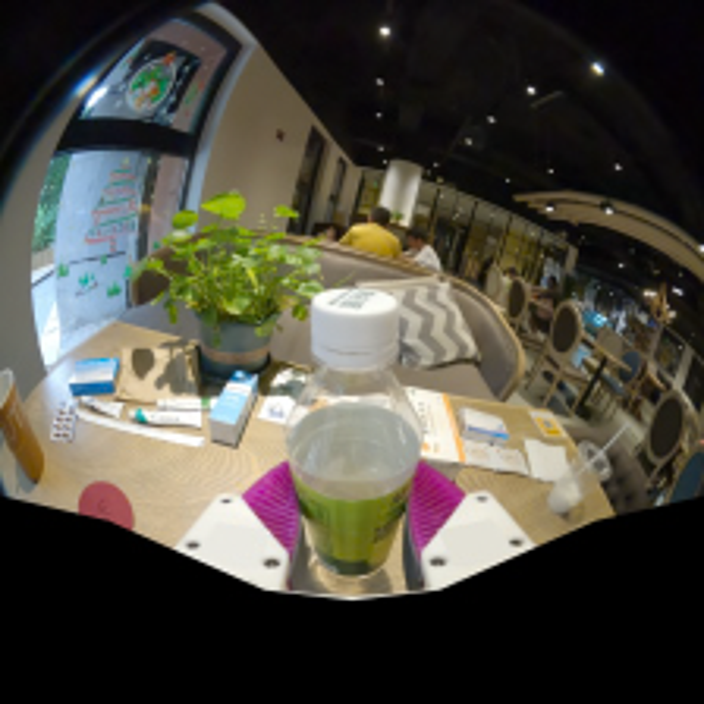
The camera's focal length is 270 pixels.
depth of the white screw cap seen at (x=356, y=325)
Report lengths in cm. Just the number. 8.1
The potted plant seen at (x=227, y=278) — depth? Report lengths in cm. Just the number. 33.6
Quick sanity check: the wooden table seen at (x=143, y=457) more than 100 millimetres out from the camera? Yes
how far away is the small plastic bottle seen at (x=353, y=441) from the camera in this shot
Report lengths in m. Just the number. 0.088
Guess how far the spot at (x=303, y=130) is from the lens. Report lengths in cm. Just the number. 238.9
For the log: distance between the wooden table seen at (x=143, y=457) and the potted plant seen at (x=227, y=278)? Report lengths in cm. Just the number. 26.4
